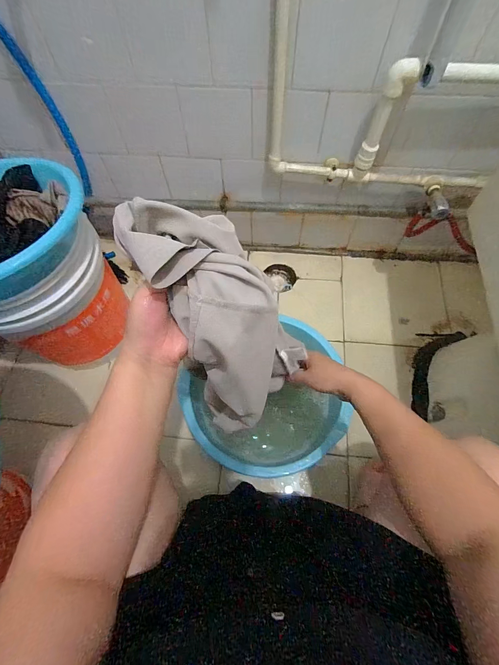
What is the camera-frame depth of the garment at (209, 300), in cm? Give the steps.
Edges: (133, 197), (258, 421)
Physical size across the view ~ 30.1 cm
Size in the image = sqrt((258 - 133)**2 + (421 - 197)**2) = 257 px
Focal length ~ 310 px
Distance from the camera = focal length * physical size / size in the image = 310 * 30.1 / 257 = 36.3 cm
